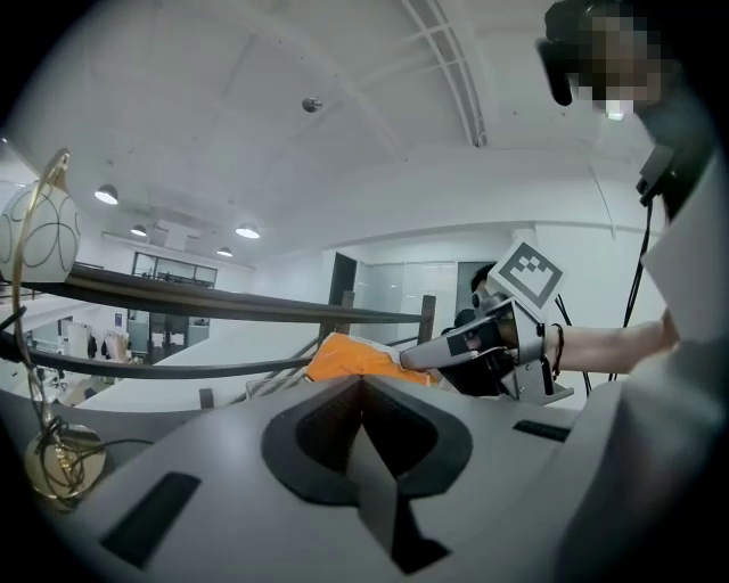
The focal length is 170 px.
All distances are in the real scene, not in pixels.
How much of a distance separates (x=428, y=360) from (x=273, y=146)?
3294mm

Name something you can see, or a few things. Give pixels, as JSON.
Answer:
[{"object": "pack", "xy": [347, 356]}]

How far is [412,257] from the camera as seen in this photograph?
3711mm

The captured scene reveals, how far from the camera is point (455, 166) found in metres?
1.76

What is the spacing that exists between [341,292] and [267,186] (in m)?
2.70

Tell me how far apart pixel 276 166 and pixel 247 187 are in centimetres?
85.1

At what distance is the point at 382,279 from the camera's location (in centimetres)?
413.7

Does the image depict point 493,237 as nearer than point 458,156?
No

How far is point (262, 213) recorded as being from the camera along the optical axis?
3544 mm

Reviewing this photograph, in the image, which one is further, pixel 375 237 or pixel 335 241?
pixel 335 241

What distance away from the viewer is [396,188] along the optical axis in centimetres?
219.0

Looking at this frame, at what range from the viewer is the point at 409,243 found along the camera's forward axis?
12.298 feet

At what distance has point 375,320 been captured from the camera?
0.91 metres

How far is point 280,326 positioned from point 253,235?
2.12 m

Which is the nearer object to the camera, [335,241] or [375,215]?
[375,215]

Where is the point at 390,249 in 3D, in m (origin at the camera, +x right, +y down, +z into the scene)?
(0.675, -1.002, 4.012)

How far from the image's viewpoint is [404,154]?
7.024 feet

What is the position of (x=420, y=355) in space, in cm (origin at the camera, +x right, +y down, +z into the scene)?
(6.1, 6.7, 16.7)
